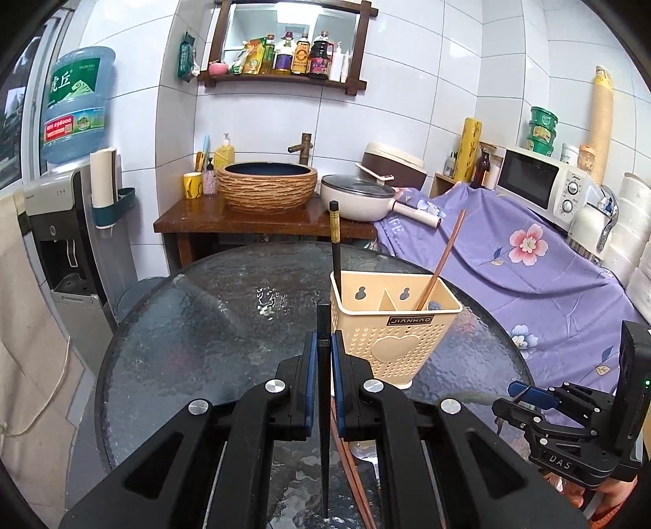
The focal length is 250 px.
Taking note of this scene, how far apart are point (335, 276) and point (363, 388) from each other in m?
0.191

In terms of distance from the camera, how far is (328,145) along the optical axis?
110.5 centimetres

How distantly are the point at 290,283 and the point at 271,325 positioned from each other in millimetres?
131

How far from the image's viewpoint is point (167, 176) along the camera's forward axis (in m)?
0.766

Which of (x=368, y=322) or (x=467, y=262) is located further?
(x=467, y=262)

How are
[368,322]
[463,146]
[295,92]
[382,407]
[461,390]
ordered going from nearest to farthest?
[382,407] < [368,322] < [461,390] < [295,92] < [463,146]

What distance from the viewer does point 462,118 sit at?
107.2cm

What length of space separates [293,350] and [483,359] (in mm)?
352

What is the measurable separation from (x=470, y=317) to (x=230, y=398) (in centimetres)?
50.4

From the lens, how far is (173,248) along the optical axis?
876 millimetres

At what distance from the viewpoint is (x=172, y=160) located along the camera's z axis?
2.570ft

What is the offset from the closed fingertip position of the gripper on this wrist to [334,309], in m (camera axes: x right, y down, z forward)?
(0.010, 0.003, 0.129)

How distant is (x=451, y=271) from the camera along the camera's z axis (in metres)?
0.792

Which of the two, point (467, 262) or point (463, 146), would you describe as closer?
point (467, 262)

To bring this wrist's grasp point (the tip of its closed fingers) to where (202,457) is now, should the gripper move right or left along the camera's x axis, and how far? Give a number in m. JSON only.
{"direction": "left", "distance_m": 0.030}

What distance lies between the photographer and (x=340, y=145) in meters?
1.111

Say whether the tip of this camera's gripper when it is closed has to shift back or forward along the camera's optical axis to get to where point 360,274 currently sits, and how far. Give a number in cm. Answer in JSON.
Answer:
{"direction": "forward", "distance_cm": 15.5}

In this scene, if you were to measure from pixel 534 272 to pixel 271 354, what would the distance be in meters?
0.819

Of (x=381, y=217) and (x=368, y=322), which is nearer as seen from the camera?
(x=368, y=322)

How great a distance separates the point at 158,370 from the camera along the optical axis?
11.19 inches

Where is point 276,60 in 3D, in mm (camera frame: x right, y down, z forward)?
(-207, -913, 768)

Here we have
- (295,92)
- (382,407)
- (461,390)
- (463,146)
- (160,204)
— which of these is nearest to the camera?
(382,407)

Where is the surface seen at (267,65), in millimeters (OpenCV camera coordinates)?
(-248, -897, 777)

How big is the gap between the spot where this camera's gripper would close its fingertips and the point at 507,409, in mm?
179

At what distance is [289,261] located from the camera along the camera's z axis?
0.594 meters

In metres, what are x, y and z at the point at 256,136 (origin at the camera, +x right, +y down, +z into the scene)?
(-0.322, -0.644, 1.024)

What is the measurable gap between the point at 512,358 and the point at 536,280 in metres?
0.391
